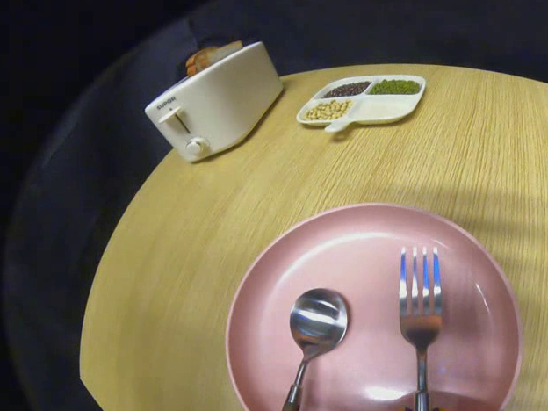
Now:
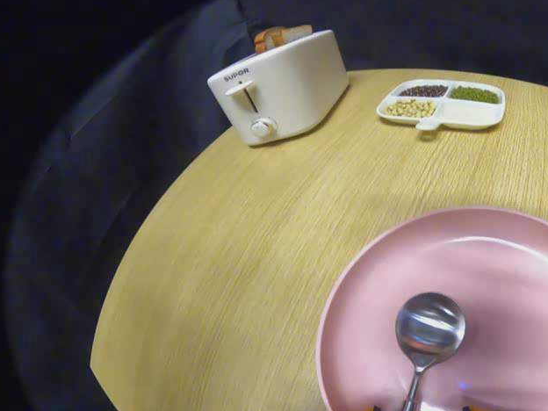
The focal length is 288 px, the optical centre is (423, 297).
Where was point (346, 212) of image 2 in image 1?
[260, 219]
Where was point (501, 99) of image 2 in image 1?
[420, 89]
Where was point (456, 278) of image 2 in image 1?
[345, 274]
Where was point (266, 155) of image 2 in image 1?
[203, 169]
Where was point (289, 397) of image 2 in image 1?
[222, 387]
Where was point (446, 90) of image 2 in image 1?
[368, 86]
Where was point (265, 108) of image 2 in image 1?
[196, 129]
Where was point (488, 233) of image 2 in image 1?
[374, 228]
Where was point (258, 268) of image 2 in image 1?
[194, 277]
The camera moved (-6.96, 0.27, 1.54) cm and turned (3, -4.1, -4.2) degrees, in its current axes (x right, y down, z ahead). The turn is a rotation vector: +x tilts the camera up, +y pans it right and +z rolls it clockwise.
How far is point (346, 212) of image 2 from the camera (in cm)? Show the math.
Same point in image 1: (260, 219)
Lens distortion: too large to triangulate
Estimated depth ≈ 25.1 cm
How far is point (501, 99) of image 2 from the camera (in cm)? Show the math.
Same point in image 1: (420, 89)
Lens distortion: too large to triangulate
Estimated depth ≈ 30.8 cm
